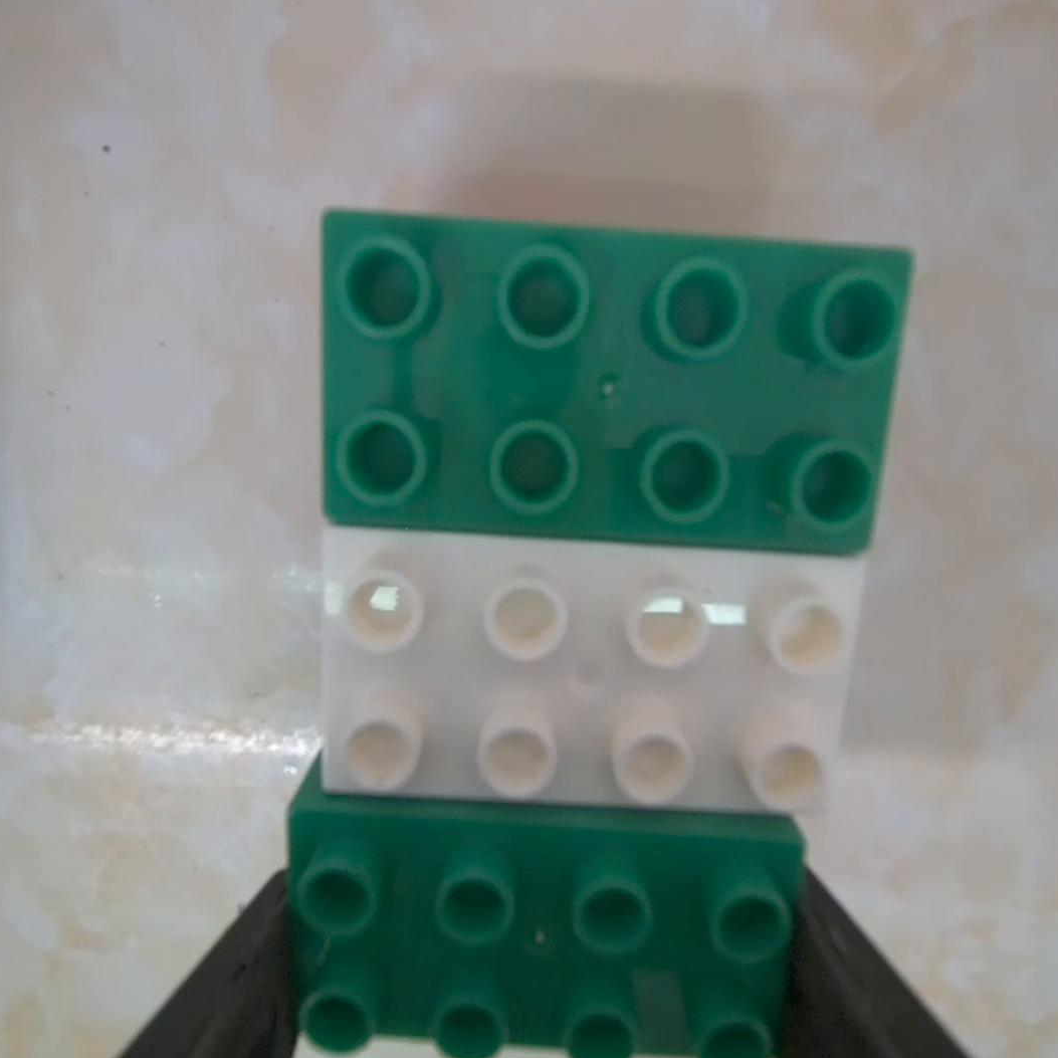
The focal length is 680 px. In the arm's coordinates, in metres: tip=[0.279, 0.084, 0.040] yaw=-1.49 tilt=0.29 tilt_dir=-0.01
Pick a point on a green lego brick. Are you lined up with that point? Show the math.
Green lego brick: at (543, 889)
Spot straight below the gripper: (540, 919)
Error right in the image ≈ 0.000 m
Error up in the image ≈ 0.012 m
Image right, in the arm's axes = (cos(yaw), sin(yaw)) = (cos(-1.49), sin(-1.49)) = (0.081, -0.997)
Image up, in the arm's axes = (-sin(yaw), cos(yaw)) = (0.997, 0.081)
Move = error right × image right + error up × image up = 0.000 × (0.081, -0.997) + 0.012 × (0.997, 0.081) = (0.012, 0.001) m
Goal = tip + move = (0.279, 0.084) + (0.012, 0.001) = (0.291, 0.085) m
Length of the move = √(0.012² + 0.001²) = 0.012 m
Lined up (within 0.02 m)? 0.012 < 0.02, so yes
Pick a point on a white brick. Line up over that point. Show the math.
White brick: at (582, 679)
Spot straight below the gripper: (540, 919)
Error right in the image ≈ 0.005 m
Error up in the image ≈ 0.037 m
Image right, in the arm's axes = (cos(yaw), sin(yaw)) = (cos(-1.49), sin(-1.49)) = (0.081, -0.997)
Image up, in the arm's axes = (-sin(yaw), cos(yaw)) = (0.997, 0.081)
Move = error right × image right + error up × image up = 0.005 × (0.081, -0.997) + 0.037 × (0.997, 0.081) = (0.037, -0.002) m
Goal = tip + move = (0.279, 0.084) + (0.037, -0.002) = (0.316, 0.082) m
Length of the move = √(0.037² + (-0.002)²) = 0.037 m
Lined up before moving (within 0.02 m)? 0.037 ≥ 0.02, so no
